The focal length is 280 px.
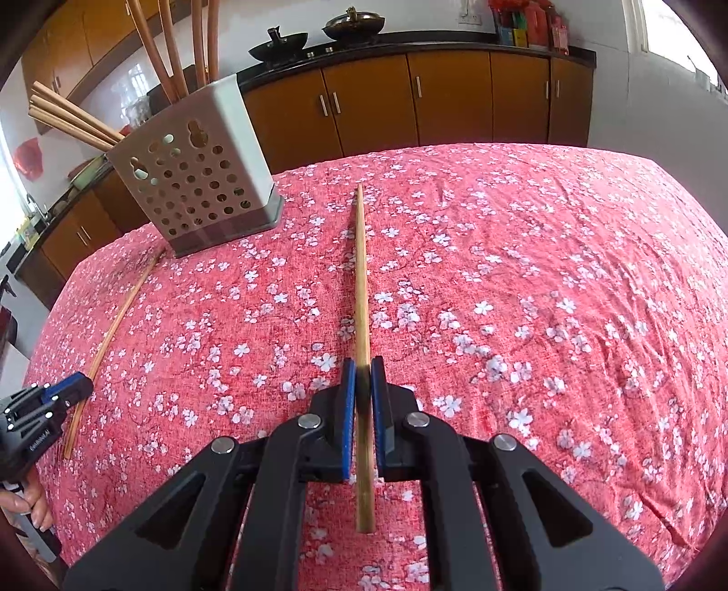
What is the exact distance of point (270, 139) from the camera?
111.7 centimetres

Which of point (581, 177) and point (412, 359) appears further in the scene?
point (581, 177)

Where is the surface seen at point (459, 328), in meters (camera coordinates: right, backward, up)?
(0.051, -0.143, -0.018)

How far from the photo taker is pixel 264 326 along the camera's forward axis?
0.551 feet

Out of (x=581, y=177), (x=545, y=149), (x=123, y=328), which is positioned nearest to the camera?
(x=123, y=328)

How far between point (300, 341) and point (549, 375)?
0.447 feet

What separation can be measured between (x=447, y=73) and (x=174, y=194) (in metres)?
1.292

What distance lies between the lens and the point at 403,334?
14.8cm

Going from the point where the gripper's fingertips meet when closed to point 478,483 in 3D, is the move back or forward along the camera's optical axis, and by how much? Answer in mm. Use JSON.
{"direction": "back", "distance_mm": 66}

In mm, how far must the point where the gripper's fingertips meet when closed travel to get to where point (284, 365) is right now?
48

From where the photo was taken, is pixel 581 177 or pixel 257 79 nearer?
pixel 581 177

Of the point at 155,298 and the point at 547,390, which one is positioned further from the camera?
the point at 155,298

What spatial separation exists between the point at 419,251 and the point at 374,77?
118.9 cm

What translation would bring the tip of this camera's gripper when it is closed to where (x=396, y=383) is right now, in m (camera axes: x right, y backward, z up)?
(0.015, -0.001, -0.006)

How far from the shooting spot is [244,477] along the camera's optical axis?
6.1cm

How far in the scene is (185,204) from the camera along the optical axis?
207mm

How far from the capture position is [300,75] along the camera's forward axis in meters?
0.902

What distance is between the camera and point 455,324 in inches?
5.70

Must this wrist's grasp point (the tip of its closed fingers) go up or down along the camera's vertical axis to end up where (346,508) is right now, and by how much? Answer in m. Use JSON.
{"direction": "down", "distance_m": 0.055}

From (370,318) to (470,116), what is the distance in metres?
1.394

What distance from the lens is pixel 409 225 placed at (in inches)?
8.17

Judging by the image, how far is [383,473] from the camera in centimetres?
6.5

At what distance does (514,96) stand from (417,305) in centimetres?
149.1

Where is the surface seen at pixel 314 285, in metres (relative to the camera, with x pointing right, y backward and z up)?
(-0.032, -0.183, 0.006)

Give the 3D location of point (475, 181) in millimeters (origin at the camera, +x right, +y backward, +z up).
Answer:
(107, -236, 109)

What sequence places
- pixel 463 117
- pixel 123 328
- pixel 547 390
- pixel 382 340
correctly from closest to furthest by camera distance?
pixel 547 390 → pixel 382 340 → pixel 123 328 → pixel 463 117

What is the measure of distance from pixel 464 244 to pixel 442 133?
1.288 metres
